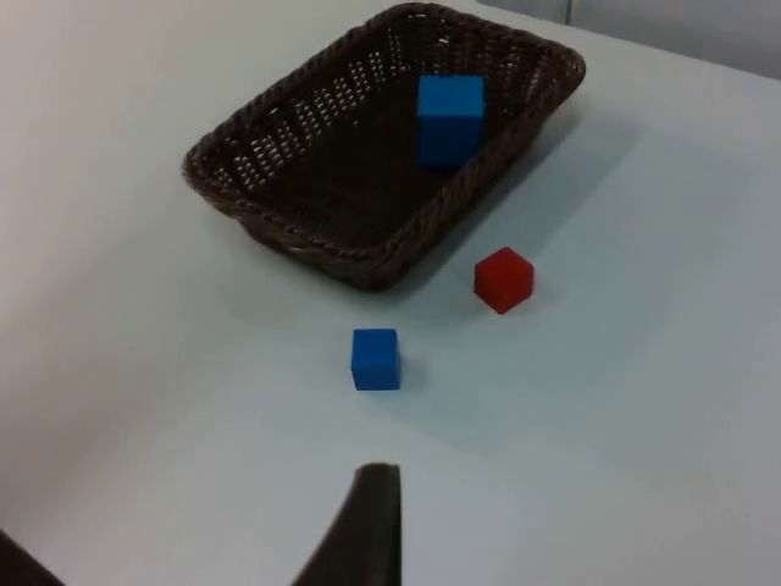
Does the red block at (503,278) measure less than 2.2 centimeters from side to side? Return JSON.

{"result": false}

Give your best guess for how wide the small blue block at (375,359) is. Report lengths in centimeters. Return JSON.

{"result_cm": 2.9}

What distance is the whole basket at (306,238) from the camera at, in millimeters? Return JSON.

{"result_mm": 489}

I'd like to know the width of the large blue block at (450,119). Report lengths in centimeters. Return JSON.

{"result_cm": 4.9}

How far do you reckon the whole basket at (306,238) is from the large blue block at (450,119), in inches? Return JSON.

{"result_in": 6.2}

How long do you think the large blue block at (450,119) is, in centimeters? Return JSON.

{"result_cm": 7.0}

